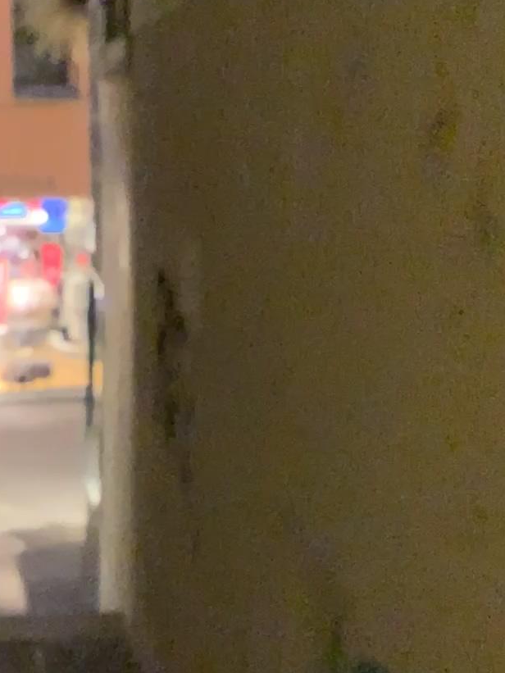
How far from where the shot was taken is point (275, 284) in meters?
2.66

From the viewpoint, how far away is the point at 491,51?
1.58 metres

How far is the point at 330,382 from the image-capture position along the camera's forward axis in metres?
2.28

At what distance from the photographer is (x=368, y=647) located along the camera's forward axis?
84.1 inches

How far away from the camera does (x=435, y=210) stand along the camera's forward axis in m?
1.77

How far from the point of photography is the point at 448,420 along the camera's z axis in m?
1.73

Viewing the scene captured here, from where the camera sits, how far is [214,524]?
3.42m

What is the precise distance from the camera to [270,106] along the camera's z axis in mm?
2676
